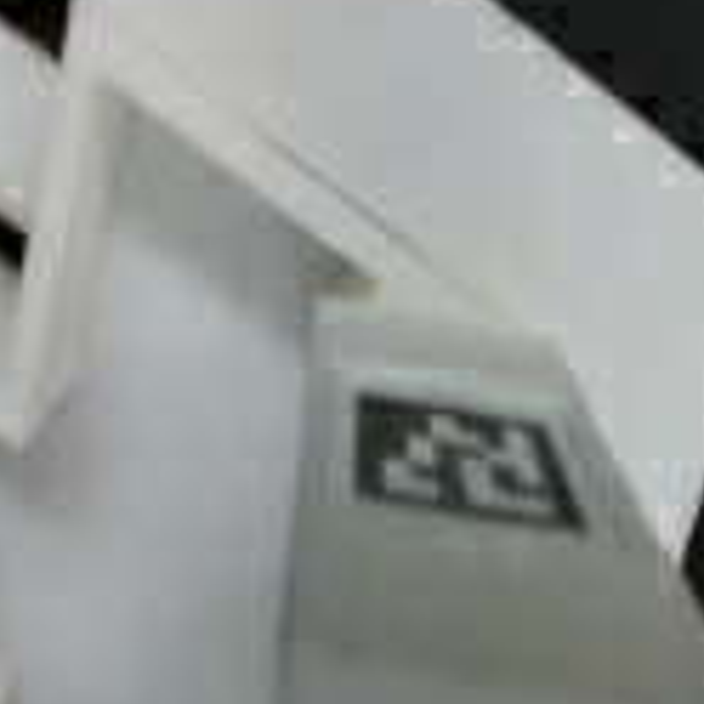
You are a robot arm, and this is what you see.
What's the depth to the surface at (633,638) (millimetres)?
63 millimetres
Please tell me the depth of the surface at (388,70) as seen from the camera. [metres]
0.119 metres
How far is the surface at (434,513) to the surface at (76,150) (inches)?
2.6 inches
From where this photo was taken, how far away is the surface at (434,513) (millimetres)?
75 millimetres
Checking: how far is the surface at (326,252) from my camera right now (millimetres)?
148 millimetres
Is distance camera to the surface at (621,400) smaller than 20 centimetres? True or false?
True
